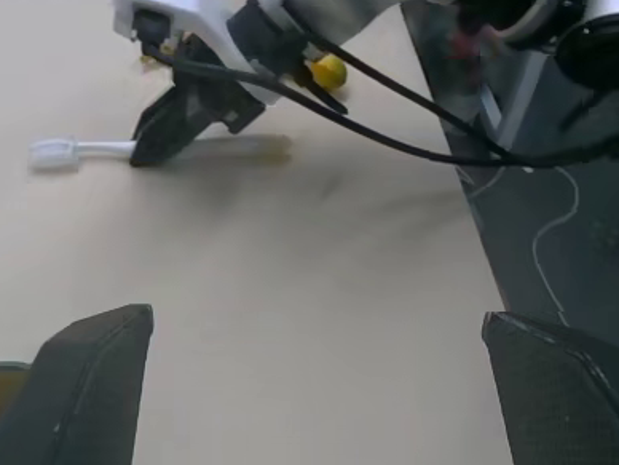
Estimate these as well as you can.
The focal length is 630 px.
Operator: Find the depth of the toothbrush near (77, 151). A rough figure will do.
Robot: around 47cm
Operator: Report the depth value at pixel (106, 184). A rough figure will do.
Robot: around 44cm
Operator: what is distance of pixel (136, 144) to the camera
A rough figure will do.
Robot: around 44cm
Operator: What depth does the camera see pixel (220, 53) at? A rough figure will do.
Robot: around 38cm
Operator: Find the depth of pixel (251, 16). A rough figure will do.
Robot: around 38cm
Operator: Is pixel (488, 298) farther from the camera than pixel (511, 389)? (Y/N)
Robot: Y
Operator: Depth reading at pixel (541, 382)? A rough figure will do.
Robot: around 8cm
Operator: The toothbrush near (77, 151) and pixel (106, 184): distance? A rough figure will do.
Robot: around 5cm
